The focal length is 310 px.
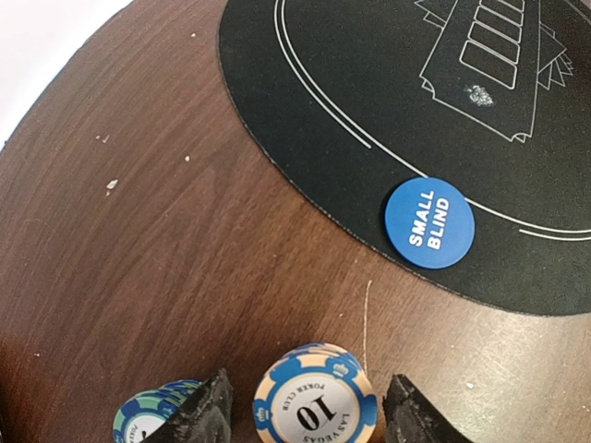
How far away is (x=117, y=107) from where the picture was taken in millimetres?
191

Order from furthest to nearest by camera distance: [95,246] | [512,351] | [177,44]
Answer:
[177,44] > [95,246] > [512,351]

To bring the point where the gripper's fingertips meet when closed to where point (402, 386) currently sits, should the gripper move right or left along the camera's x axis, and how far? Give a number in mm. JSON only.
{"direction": "right", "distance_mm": 28}

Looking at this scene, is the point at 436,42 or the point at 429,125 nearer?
the point at 429,125

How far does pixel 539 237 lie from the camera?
146 millimetres

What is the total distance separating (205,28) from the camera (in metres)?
0.209

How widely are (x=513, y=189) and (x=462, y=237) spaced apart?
5.3 centimetres

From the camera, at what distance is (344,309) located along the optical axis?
0.145 m

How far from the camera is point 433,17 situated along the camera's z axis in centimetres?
20.0

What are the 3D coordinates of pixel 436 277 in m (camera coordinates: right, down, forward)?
(0.066, 0.023, 0.144)

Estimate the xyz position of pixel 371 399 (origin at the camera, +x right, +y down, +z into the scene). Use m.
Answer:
(0.021, 0.053, 0.087)

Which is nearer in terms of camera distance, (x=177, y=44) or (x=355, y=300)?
(x=355, y=300)

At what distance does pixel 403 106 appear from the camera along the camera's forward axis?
0.173 meters

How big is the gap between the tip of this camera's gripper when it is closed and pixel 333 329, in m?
0.052

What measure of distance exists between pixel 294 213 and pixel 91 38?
0.294 m

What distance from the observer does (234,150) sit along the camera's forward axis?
17.2 centimetres

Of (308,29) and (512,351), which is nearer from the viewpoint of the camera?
(512,351)

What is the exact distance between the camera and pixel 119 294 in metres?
0.152

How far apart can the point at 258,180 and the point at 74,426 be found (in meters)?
0.193

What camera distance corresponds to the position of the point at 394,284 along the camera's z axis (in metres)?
0.147

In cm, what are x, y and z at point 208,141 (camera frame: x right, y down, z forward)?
(-5.7, -5.3, 17.5)

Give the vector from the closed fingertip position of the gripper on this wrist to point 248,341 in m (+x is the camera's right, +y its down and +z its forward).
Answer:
(-0.028, 0.000, 0.050)

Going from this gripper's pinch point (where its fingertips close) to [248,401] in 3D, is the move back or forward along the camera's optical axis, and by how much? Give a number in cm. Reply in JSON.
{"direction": "forward", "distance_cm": 4.1}

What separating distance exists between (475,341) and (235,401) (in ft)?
0.405

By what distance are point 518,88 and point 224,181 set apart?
0.218 metres

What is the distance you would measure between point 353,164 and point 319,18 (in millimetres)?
134

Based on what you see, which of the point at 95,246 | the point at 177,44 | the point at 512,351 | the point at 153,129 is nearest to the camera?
the point at 512,351
